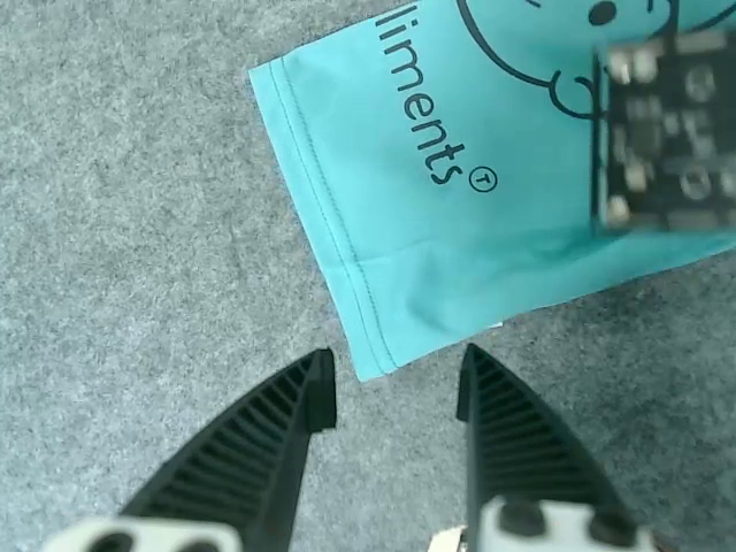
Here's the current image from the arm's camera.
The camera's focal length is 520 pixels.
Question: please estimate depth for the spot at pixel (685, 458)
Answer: Around 8.7 in.

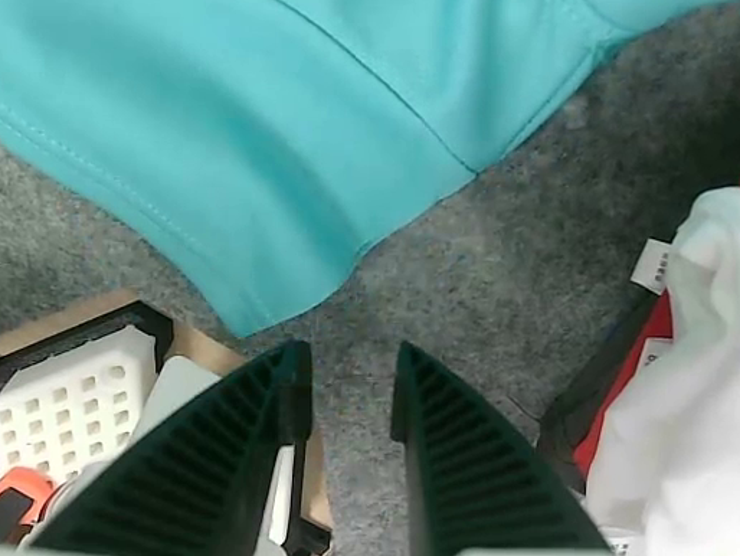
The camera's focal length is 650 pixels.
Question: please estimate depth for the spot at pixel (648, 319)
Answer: Around 8.1 in.

